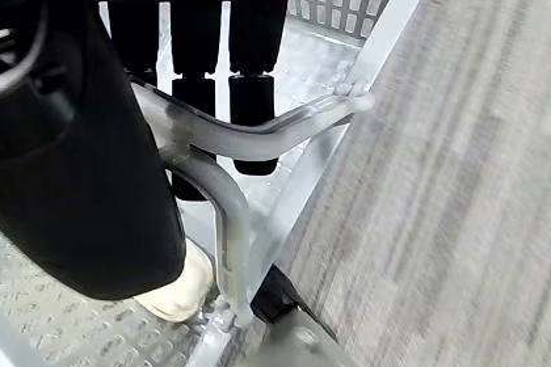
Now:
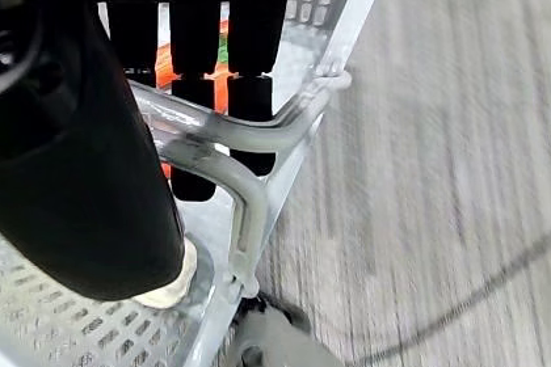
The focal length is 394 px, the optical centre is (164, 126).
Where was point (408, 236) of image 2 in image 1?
[474, 314]
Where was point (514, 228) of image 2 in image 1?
out of view
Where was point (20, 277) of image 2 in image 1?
hidden
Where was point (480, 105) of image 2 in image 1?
out of view
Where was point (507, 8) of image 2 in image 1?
out of view
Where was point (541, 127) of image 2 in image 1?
out of view
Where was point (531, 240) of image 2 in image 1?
out of view
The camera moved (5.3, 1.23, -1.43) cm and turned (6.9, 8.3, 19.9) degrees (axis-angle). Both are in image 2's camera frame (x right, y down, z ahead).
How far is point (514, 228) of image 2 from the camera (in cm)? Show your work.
In image 1: out of view, so can't triangulate
Depth by eye ≈ 54.2 cm
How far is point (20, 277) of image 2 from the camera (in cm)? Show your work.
In image 1: hidden, so can't triangulate
Depth by eye ≈ 31.3 cm
